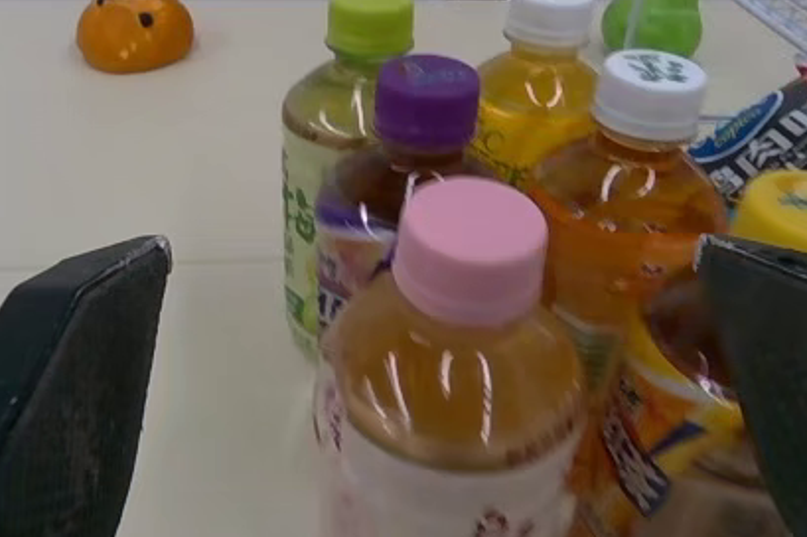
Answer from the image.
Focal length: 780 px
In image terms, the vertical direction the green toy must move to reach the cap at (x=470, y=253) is down.
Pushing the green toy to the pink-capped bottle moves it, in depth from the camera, closer
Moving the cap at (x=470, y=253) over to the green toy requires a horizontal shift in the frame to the right.
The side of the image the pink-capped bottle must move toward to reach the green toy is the right.
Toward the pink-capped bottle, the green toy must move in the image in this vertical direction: down.
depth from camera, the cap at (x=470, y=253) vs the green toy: closer
